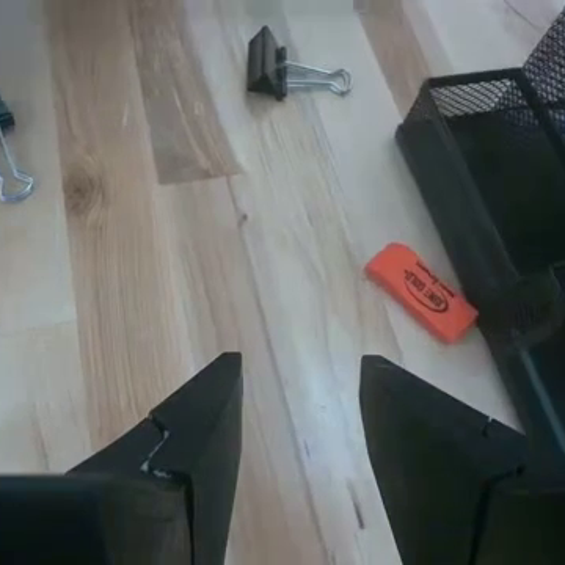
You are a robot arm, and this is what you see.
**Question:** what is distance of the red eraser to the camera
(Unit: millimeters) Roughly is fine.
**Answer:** 226 mm.

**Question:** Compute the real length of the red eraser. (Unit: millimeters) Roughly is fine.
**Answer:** 51 mm.

